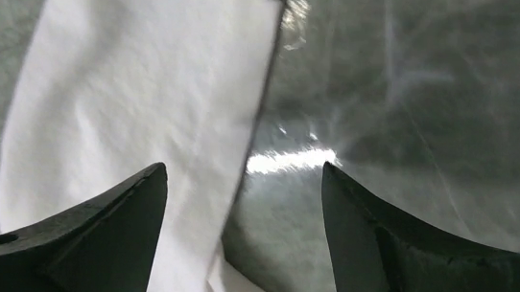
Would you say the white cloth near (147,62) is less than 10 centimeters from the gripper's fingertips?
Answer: yep
